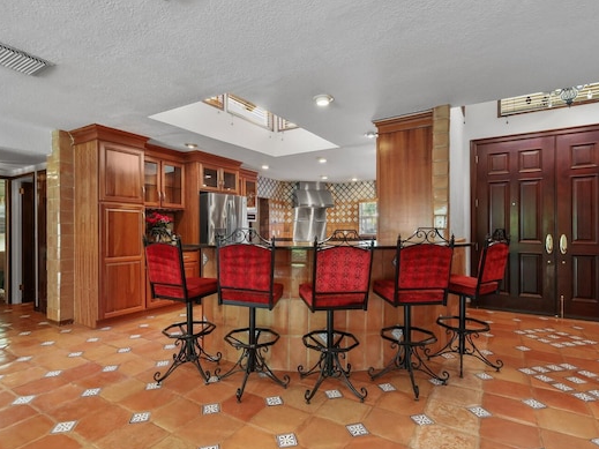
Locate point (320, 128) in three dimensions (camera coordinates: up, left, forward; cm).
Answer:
(115, -24, 403)

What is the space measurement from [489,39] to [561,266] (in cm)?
347

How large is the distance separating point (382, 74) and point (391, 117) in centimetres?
104

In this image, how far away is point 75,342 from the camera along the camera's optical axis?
3374 mm

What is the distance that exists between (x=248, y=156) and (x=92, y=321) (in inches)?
127

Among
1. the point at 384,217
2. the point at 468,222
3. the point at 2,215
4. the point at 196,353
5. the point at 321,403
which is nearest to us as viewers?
the point at 321,403

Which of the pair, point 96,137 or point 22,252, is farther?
point 22,252

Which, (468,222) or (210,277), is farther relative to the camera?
(468,222)

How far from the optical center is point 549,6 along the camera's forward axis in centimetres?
186

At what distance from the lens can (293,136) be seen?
537cm

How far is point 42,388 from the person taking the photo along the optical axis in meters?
2.36

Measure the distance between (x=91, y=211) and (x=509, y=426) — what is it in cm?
436

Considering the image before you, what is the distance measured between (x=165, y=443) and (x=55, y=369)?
160 centimetres

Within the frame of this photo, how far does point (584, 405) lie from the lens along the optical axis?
2201 millimetres

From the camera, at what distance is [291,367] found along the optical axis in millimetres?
2707

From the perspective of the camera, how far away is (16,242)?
5151 mm

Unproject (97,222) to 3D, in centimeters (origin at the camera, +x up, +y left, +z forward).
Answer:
(3, 238, 385)

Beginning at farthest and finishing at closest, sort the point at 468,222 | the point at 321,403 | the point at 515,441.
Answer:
the point at 468,222
the point at 321,403
the point at 515,441

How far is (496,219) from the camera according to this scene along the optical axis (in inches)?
183

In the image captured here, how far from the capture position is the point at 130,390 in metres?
2.35

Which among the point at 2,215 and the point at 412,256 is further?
the point at 2,215

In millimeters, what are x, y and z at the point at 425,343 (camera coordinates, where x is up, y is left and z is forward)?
(-865, -911, 2435)

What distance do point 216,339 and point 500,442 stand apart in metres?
2.17
